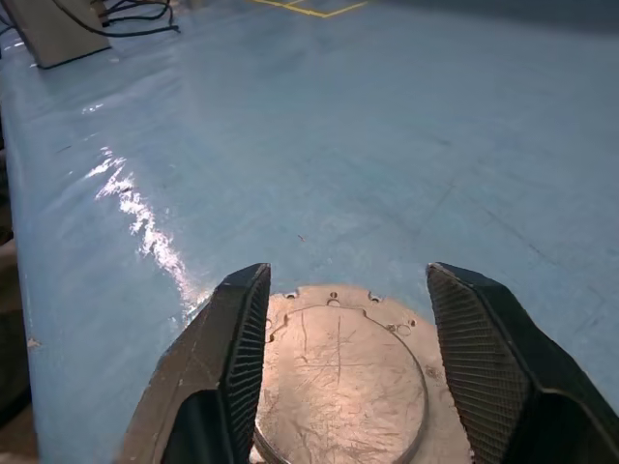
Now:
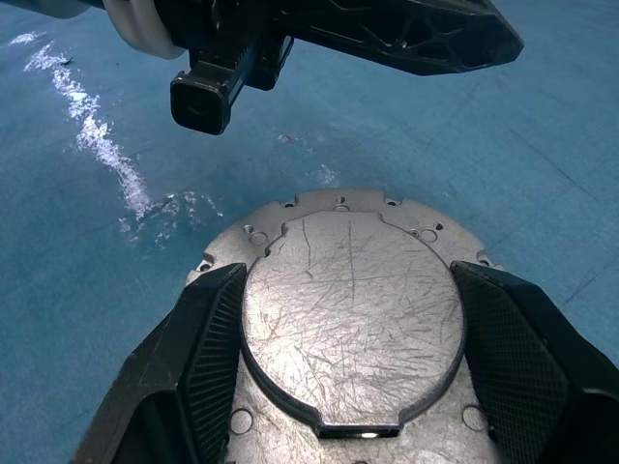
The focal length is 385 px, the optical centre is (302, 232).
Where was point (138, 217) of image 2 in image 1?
[184, 316]
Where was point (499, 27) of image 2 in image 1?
moved
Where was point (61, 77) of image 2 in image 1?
[123, 201]
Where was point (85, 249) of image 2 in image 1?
[144, 344]
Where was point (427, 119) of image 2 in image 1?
[416, 210]
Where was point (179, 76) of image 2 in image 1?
moved
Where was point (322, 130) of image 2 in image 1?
[328, 228]
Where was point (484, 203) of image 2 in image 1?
hidden
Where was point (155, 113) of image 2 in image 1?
[194, 225]
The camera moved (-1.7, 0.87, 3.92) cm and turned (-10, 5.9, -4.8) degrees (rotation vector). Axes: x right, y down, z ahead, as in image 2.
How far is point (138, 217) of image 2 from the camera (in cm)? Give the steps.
In image 1: (184, 316)
Lens distortion: small
With the camera's turn undone = (184, 316) rotated by (10, -5.9, 4.8) degrees = (138, 237)
Shift in y = 237 - 217 = 20 px
Pixels from centre = 237 - 232 = 5 px
Depth = (focal length * move down - pixels from centre * move ahead) / shift = (385 * 0.87 - 5 * 3.92) / 20 = (334.95 - 19.6) / 20 = 315.35 / 20 = 15.8 cm
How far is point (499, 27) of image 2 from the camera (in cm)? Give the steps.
In image 1: it moved, so can't triangulate
Depth ≈ 9.2 cm
